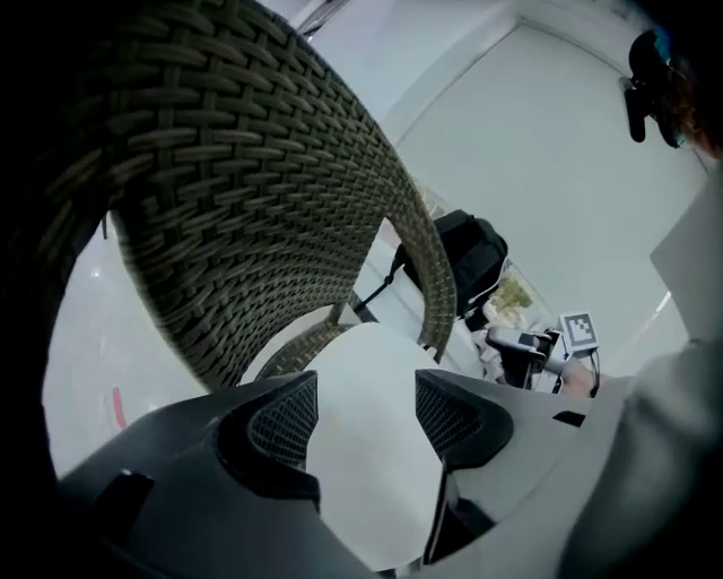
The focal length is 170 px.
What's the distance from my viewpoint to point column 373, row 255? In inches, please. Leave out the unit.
33.2

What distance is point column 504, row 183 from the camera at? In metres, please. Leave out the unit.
0.590

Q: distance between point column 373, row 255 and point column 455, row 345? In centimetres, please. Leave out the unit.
56.5

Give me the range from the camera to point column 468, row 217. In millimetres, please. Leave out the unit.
472

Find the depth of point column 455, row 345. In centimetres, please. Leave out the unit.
64.0

